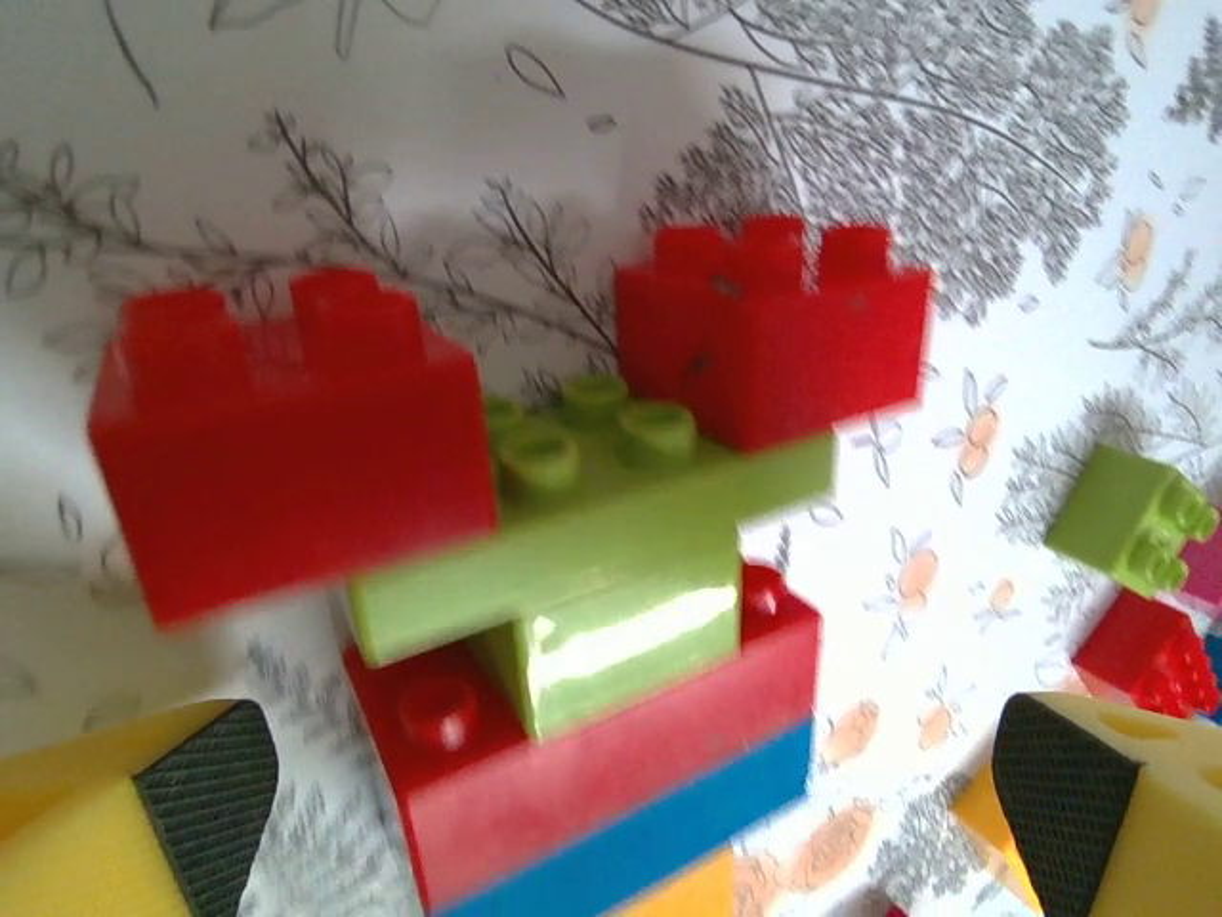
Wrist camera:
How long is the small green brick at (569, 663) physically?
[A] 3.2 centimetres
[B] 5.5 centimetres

[A]

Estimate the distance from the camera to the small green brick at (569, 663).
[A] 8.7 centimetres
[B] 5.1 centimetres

[A]

